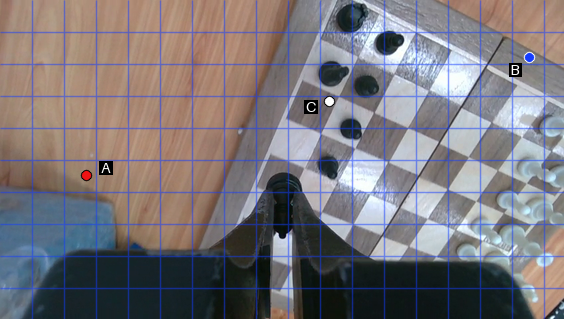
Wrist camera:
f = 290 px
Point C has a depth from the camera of 21.5 cm.
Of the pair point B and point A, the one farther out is point A.
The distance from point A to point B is 37.1 cm.
